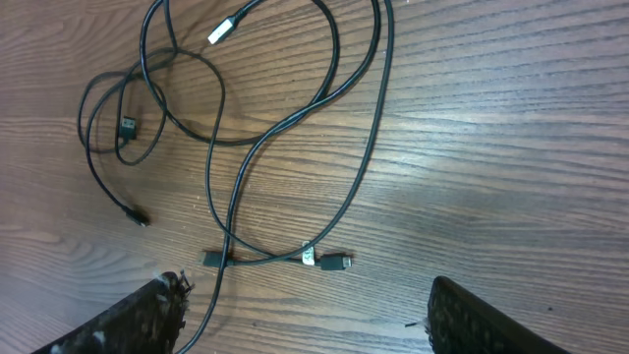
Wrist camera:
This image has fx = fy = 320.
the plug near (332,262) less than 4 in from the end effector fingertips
no

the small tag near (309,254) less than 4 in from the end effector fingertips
no

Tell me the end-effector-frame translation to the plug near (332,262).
0.7 in right / 4.1 in down / 5.5 in forward

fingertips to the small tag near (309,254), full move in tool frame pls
0.1 in left / 4.2 in down / 6.0 in forward

